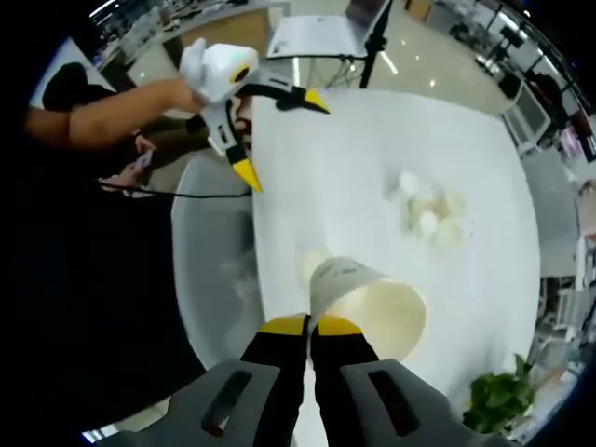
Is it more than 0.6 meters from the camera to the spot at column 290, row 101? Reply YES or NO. NO
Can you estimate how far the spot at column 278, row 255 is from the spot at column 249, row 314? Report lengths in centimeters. 16.3
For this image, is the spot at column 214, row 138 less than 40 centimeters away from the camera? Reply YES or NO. YES
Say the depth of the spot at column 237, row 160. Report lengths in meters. 0.211
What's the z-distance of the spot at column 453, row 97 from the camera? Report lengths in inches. 59.4
